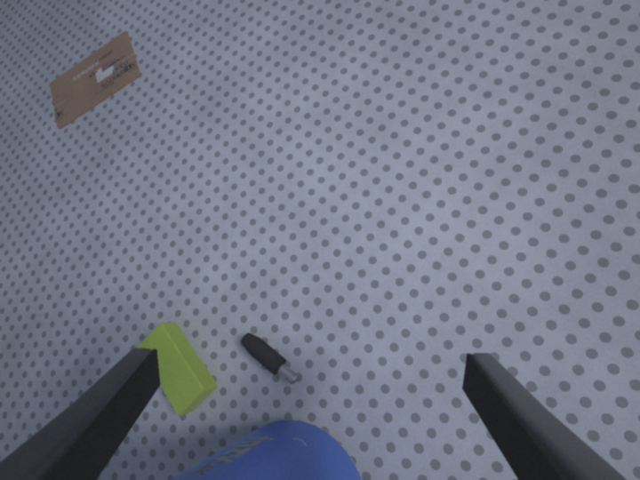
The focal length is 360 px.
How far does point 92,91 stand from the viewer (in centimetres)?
29.2

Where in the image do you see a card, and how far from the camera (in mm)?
[94, 79], 294 mm

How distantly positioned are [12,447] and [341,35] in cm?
34.6

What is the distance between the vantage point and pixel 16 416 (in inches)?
9.41

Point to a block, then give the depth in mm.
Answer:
(180,368), 195 mm

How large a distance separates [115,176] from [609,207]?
0.998ft

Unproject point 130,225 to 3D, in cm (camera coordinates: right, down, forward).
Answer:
(-13.2, -1.0, 24.8)

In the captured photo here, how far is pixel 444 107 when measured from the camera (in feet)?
0.657

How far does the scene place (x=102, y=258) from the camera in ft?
0.816

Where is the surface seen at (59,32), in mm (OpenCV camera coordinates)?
(-239, -190, 326)

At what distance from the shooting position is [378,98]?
0.214 m

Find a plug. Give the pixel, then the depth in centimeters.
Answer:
(268, 356), 18.7 centimeters

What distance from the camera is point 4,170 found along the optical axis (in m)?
0.304

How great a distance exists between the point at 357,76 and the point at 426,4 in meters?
0.060

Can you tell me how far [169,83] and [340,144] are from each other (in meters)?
0.151

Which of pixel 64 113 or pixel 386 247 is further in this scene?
pixel 64 113

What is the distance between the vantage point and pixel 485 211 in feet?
0.593

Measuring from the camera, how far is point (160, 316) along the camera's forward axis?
224 mm

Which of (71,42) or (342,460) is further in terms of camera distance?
(71,42)

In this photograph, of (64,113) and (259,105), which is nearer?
(259,105)
